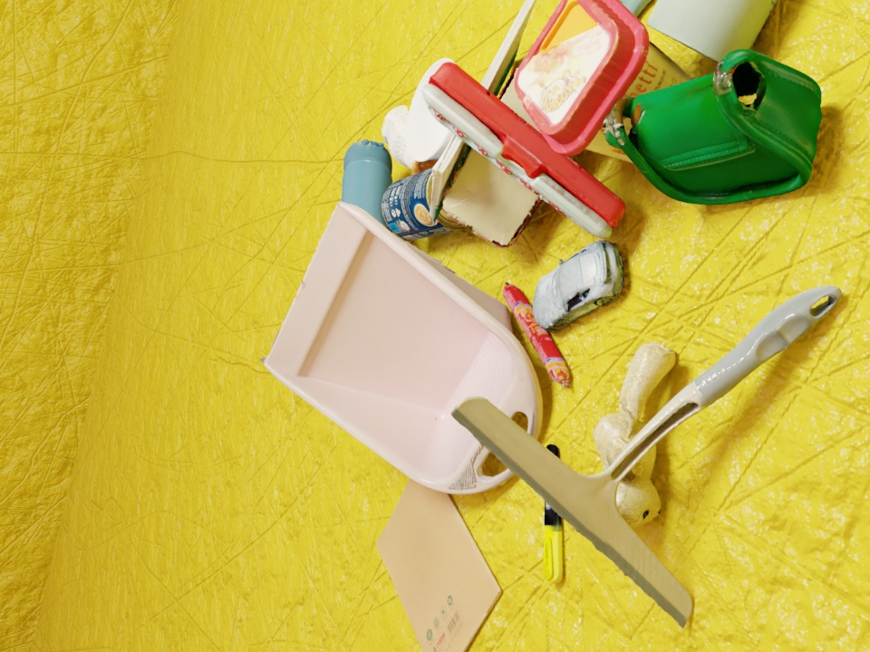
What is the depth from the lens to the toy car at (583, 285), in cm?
76.4
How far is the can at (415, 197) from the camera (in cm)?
95.6
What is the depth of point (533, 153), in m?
0.699
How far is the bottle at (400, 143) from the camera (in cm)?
102.4
